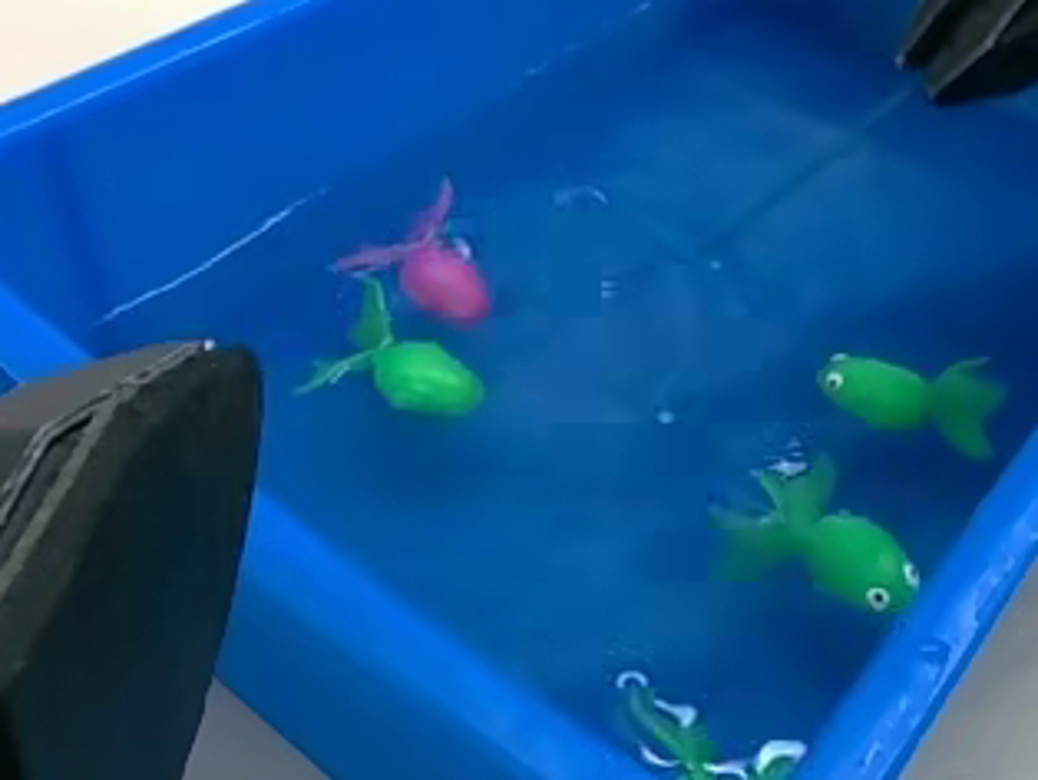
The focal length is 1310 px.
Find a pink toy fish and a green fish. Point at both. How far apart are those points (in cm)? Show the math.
Pink toy fish: at (438, 269), depth ~ 31.0 cm
Green fish: at (864, 385), depth ~ 29.2 cm
Difference in the image plane ~ 10.1 cm
Depth difference = 31.0 - 29.2 = 1.8 cm
Total distance = sqrt(difference in the image plane**2 + depth difference**2) = sqrt(10.1**2 + 1.8**2) = 10.3 cm
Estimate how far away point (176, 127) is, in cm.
27.4
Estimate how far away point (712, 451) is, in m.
0.288
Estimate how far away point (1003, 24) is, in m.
0.266
